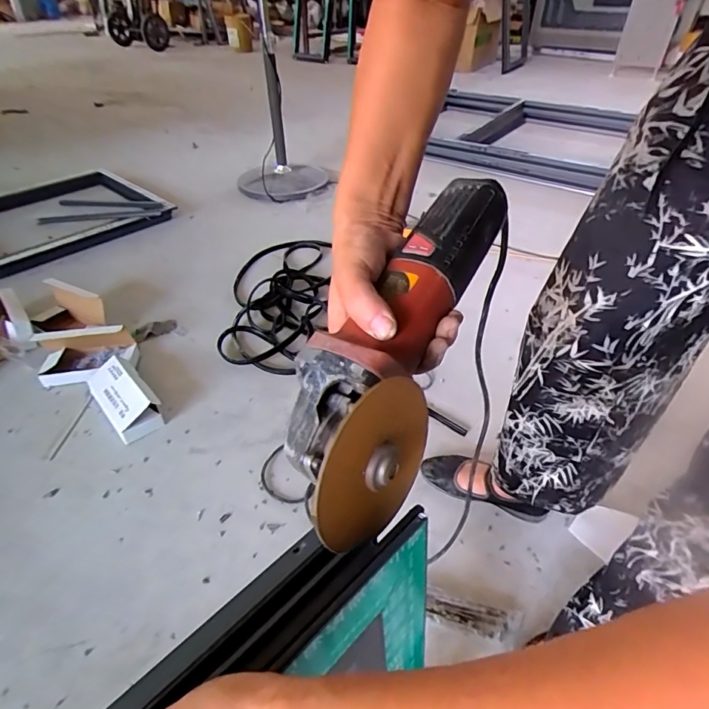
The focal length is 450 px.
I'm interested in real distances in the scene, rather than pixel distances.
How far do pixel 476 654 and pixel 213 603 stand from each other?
43.8 centimetres

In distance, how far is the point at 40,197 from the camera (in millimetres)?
1959

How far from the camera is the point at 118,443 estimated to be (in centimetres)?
102.7

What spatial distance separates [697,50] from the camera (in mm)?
389

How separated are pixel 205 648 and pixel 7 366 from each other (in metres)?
1.340

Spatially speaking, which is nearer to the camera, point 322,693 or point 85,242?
point 322,693

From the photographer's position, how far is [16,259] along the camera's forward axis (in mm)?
1677

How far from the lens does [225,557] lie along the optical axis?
33.24 inches

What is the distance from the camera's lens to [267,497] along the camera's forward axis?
947 mm

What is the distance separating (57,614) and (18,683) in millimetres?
97

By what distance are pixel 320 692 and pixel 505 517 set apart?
845mm

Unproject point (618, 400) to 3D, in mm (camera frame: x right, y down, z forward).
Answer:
(349, 60, 601)

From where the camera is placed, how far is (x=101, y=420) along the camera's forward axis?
109.0 cm

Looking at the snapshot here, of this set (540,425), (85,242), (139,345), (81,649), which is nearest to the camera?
(540,425)

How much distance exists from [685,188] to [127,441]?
1081 millimetres

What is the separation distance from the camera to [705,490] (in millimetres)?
420

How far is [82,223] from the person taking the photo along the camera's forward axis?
1805mm

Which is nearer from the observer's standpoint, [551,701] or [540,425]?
[551,701]

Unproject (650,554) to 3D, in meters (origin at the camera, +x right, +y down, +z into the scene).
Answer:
(0.316, 0.213, 0.485)

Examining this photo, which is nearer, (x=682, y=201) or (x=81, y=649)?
(x=682, y=201)

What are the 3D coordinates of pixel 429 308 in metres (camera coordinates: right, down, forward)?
(0.051, -0.031, 0.310)

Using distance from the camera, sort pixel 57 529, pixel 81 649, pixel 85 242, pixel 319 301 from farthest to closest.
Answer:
pixel 85 242
pixel 319 301
pixel 57 529
pixel 81 649

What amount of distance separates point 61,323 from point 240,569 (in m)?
0.931
